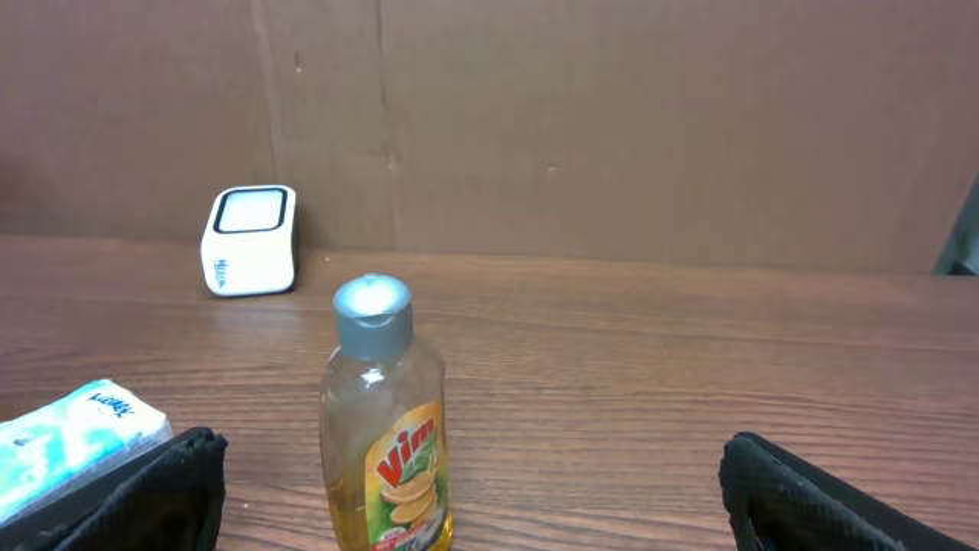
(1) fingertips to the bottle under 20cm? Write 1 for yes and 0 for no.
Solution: 1
